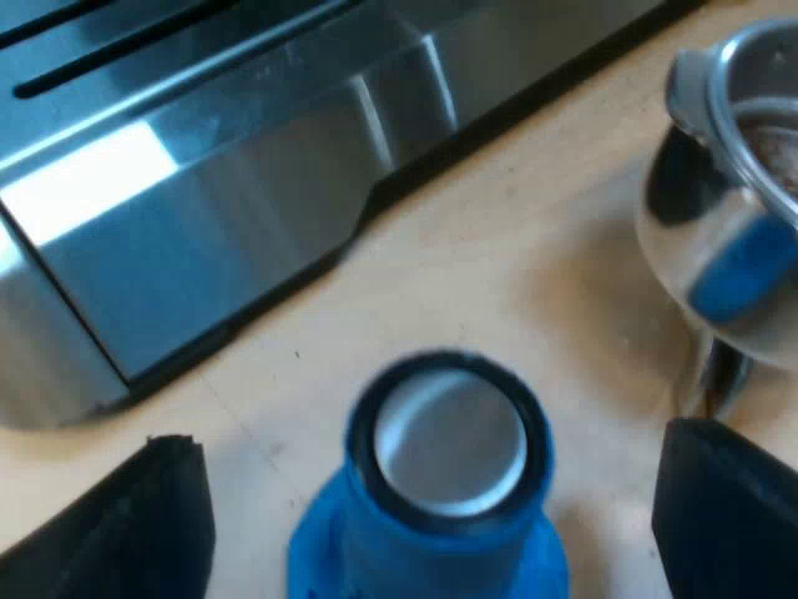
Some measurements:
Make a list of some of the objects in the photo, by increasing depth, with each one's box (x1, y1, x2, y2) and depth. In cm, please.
- blue coffee tamper: [288, 352, 569, 599], 8.6 cm
- metal portafilter: [637, 19, 798, 416], 12.4 cm
- stainless steel espresso machine: [0, 0, 686, 427], 13.3 cm

